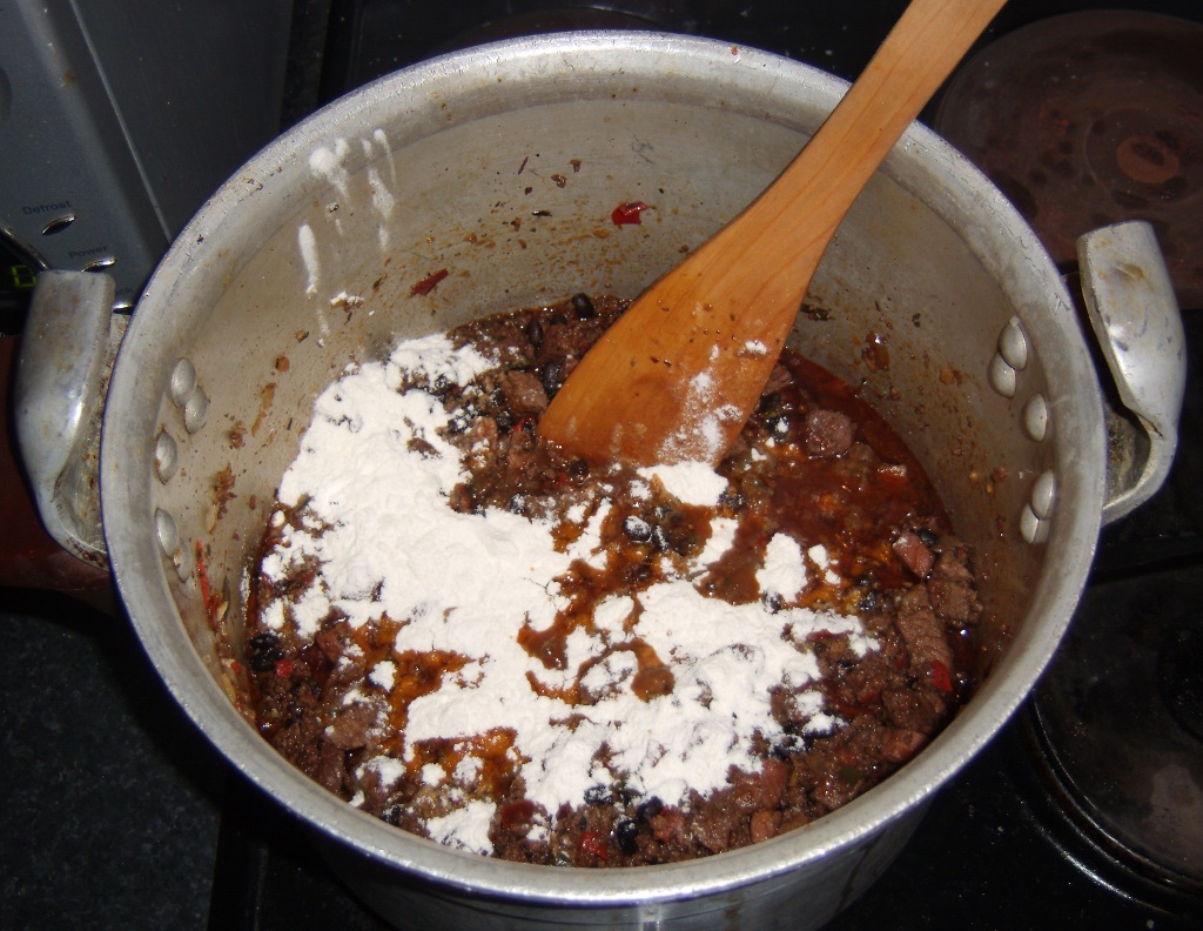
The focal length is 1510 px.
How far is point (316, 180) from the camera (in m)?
0.49
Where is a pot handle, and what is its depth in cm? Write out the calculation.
Position in the image: (1136, 357)
Edges: (1126, 223), (1146, 500)
Apparent span = √((1146 − 1126)² + (500 − 223)²) = 278 px
True span ≈ 7.8 cm
Depth = focal length × true span ÷ apparent span = 1510 × 7.8 ÷ 278 = 42.4 cm
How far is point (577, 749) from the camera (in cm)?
49.5
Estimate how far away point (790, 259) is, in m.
0.51
